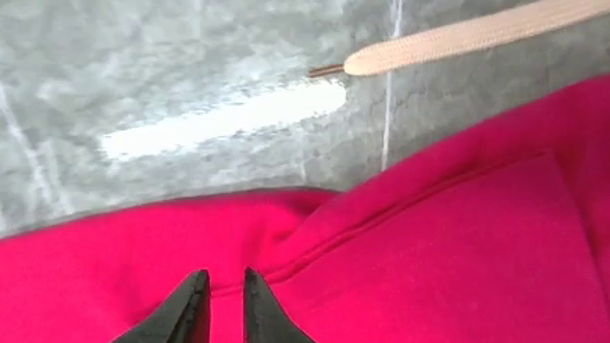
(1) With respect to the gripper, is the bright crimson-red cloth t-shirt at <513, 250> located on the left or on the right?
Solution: Right
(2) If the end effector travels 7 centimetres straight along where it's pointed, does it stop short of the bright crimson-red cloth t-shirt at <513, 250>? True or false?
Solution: False
